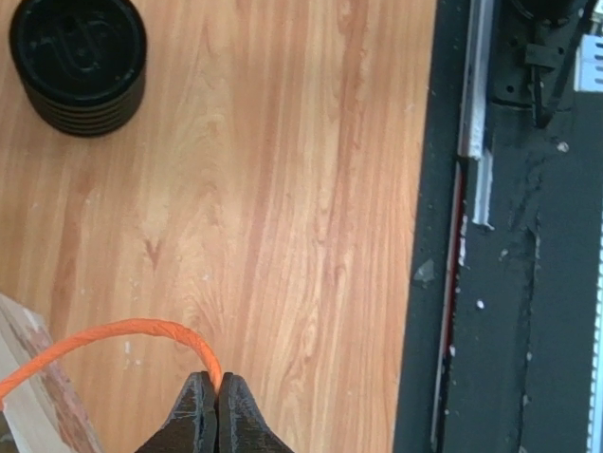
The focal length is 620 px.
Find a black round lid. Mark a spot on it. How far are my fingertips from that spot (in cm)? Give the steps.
Where the fingertips would meet: pixel (218, 395), depth ≈ 14.9 cm
Black round lid: pixel (75, 24), depth ≈ 41.8 cm
Ahead = object depth − fingertip depth = 41.8 − 14.9 = 26.9 cm
Right of the fingertips ≈ -9.9 cm
Down from the fingertips ≈ -21.8 cm
Total distance = √(ahead² + right² + down²) = √(26.9² + (-9.9)² + (-21.8)²) = 36.0 cm
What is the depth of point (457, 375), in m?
0.482
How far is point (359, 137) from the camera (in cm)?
49.5
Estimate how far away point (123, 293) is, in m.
0.469
